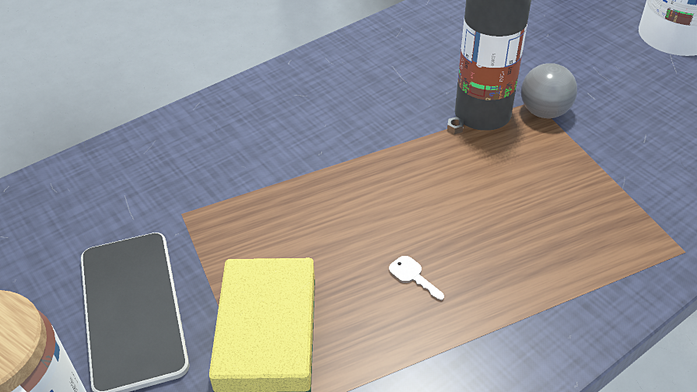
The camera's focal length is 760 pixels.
**Question:** distance from camera to the ball at (548, 90), in m? Roughly is fine. Number only.
**Answer:** 0.76

**Question:** Quick one: point (40, 36) nearer the lens than the phone at (132, 315)? (yes/no)
**Answer:** no

**Question:** I'm trying to figure out if the key at (412, 274) or point (216, 7) is closer to the camera. Which?
**Answer:** key at (412, 274)

**Question:** depth from camera for the sponge at (264, 327)
In m, please. Roughly is fine. Number only.
**Answer:** 0.58

**Question:** Point (20, 313) is how far from the camera, in m? Roughly is fine. Number only.
**Answer:** 0.48

**Question:** Which of point (483, 73) and point (121, 73) is the camera farther from?
**Answer:** point (121, 73)

**Question:** What's the distance from my viewpoint to point (259, 302), in m? Roughly is fine. Number only.
**Answer:** 0.60

